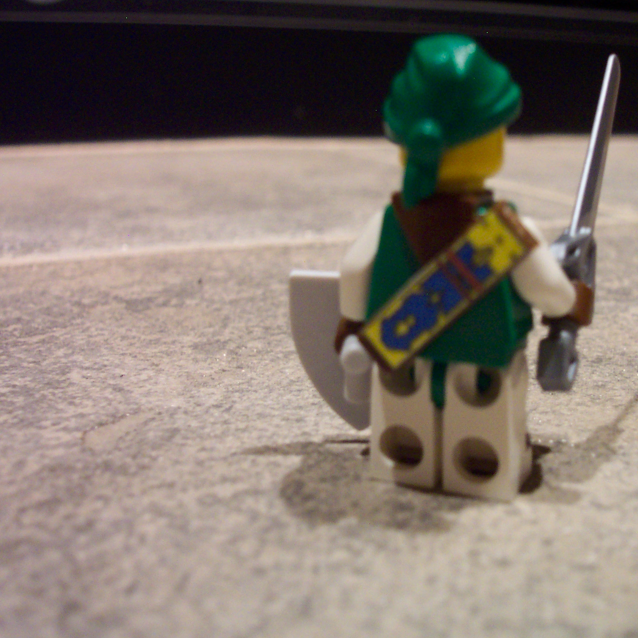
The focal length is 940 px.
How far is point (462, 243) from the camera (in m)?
0.088
